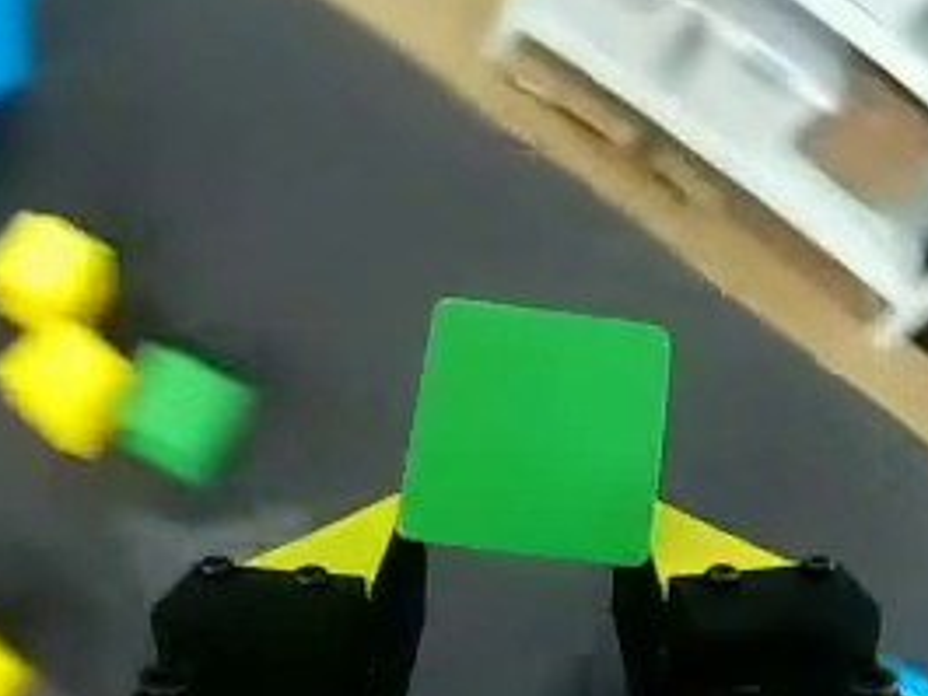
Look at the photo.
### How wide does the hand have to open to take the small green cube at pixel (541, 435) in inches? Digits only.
1.2

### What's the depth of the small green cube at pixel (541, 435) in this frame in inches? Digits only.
3.3

